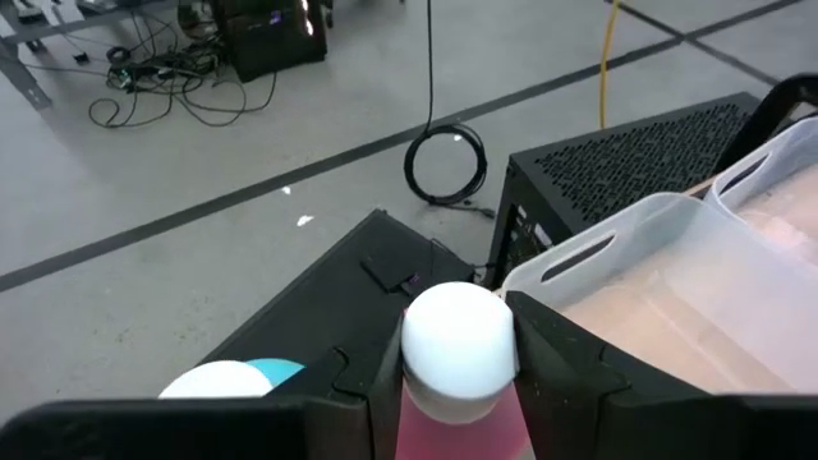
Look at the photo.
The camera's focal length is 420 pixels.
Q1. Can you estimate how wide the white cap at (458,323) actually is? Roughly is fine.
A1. 0.02 m

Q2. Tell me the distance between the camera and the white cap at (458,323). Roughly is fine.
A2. 0.09 m

